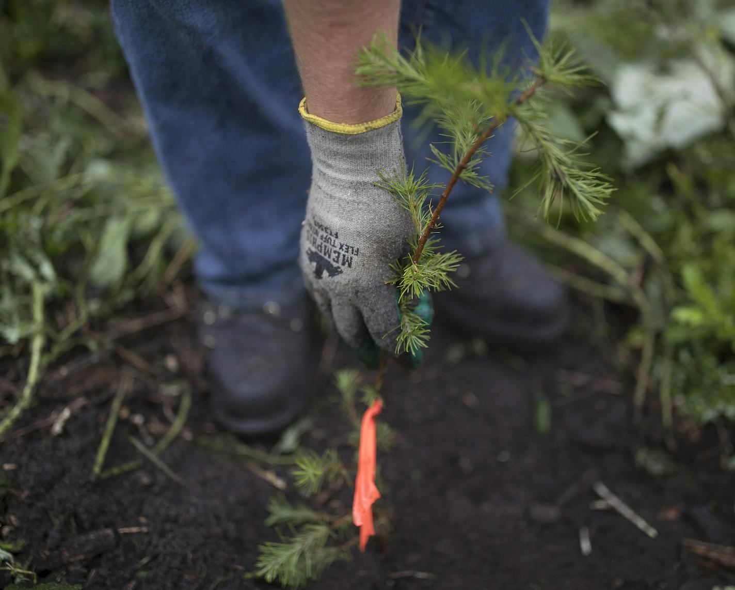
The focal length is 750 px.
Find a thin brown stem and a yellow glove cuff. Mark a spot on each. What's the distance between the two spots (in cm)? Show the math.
Thin brown stem: at (464, 165), depth ≈ 52.9 cm
Yellow glove cuff: at (350, 126), depth ≈ 56.3 cm
Difference in the image plane ≈ 8.9 cm
Depth difference = 56.3 − 52.9 = 3.4 cm
Straight-line distance = √(difference in the image plane² + depth difference²) = √(8.9² + 3.4²) = 9.5 cm
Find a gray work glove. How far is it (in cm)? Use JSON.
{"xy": [354, 228], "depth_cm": 60.0}
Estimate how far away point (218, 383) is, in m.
0.89
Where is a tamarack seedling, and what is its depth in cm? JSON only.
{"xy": [428, 265], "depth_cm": 56.3}
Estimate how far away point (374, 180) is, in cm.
59.6
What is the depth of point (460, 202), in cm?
92.3
